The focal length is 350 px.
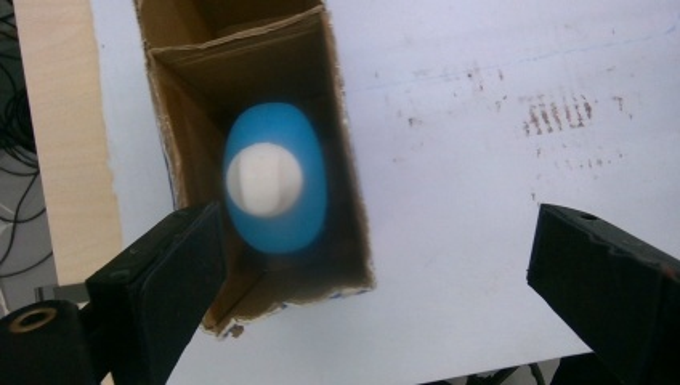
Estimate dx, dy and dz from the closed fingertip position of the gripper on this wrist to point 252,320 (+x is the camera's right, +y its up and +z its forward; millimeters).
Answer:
(-55, -59, 67)

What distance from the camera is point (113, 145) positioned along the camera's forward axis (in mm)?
352

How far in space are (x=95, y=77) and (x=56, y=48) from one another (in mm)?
53

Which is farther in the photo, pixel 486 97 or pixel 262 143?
pixel 486 97

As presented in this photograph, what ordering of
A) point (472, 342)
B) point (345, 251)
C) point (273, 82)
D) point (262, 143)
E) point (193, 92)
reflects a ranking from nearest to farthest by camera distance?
point (262, 143)
point (193, 92)
point (273, 82)
point (345, 251)
point (472, 342)

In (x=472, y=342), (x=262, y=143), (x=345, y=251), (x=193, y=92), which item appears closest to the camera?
(x=262, y=143)

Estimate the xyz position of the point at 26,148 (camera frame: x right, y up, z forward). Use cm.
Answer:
(-87.4, 12.4, 96.2)

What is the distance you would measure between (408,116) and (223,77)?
7.35 inches

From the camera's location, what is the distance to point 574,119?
350 millimetres

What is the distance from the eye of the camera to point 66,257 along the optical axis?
360 millimetres

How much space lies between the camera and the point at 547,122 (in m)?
0.350

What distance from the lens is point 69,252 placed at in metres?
0.360

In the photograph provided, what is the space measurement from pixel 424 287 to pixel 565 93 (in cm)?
24.3

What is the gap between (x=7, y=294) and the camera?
0.990 metres

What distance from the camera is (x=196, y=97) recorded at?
23.5 cm

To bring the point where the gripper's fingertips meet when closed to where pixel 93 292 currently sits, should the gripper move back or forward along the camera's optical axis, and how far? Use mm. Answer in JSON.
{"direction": "back", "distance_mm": 54}

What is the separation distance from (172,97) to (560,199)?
0.356 meters

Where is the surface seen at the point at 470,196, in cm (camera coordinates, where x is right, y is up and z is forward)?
(13.0, -0.3, 34.7)

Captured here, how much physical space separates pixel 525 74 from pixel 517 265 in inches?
7.59

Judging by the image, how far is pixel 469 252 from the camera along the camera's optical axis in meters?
0.346

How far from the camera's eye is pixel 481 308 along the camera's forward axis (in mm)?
344

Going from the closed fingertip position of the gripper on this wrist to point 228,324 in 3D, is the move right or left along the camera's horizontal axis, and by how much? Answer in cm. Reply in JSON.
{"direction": "left", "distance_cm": 7.0}

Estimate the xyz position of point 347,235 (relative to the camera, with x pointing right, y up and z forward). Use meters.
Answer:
(0.006, -0.039, 0.322)

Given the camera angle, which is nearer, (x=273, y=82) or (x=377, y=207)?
(x=273, y=82)

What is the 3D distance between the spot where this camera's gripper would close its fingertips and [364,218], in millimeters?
68

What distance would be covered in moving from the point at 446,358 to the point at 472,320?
46 mm
